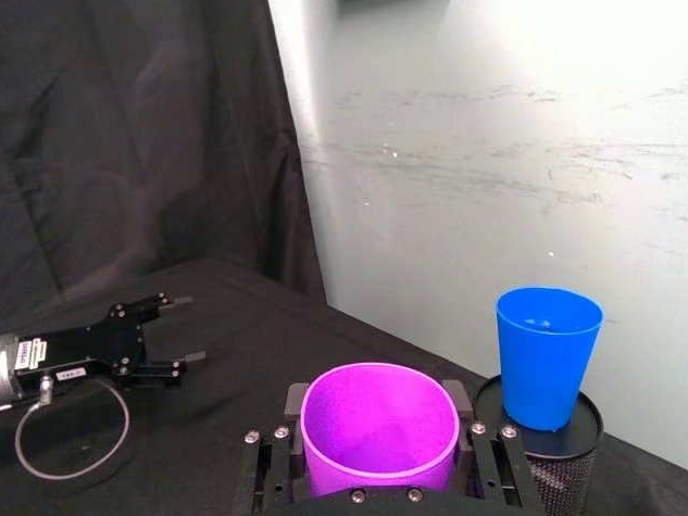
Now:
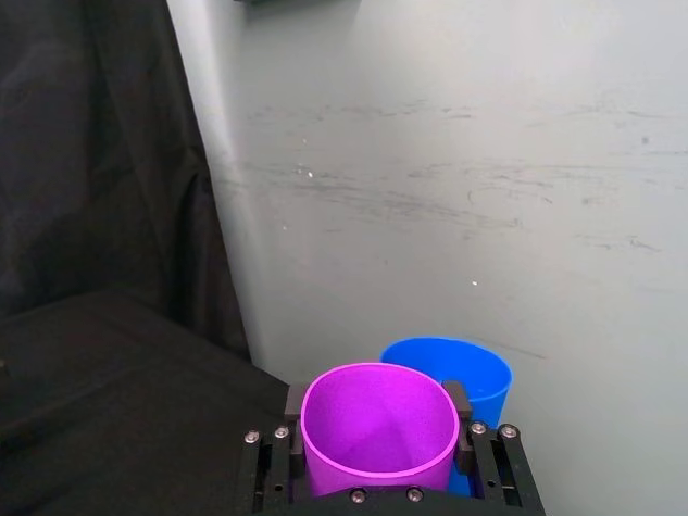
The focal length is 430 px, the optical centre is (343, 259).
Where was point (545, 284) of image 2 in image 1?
[620, 253]
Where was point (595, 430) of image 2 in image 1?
[663, 389]
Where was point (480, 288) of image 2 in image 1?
[556, 258]
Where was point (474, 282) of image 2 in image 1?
[550, 253]
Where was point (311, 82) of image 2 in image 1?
[400, 69]
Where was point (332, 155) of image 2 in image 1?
[417, 137]
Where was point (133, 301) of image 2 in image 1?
[239, 266]
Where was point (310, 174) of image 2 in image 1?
[394, 154]
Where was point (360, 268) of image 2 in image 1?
[439, 240]
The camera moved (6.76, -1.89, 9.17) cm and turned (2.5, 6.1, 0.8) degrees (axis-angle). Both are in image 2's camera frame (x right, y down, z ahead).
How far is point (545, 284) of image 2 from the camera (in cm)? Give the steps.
In image 1: (620, 253)
Lens distortion: small
Without the rotation = (620, 253) rotated by (-2.5, -6.1, -0.8) degrees = (559, 268)
Shift in y = 268 − 284 = -16 px
Pixels from centre = 268 − 259 = 9 px
Depth = (focal length × move down − pixels from centre × move ahead) / shift = (430 × (-1.89) − 9 × 9.17) / (-16) = (-812.7 − 82.53) / (-16) = -895.23 / (-16) = 56.0 cm
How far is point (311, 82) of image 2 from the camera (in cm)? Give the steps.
In image 1: (400, 69)
Lens distortion: small
Without the rotation = (400, 69) rotated by (-2.5, -6.1, -0.8) degrees = (351, 92)
Shift in x = 351 − 311 = 40 px
Pixels from centre = 351 − 343 = 8 px
Depth = (focal length × move right − pixels from centre × move ahead) / shift = (430 × 6.76 − 8 × 9.17) / 40 = (2906.8 − 73.36) / 40 = 2833.44 / 40 = 70.8 cm
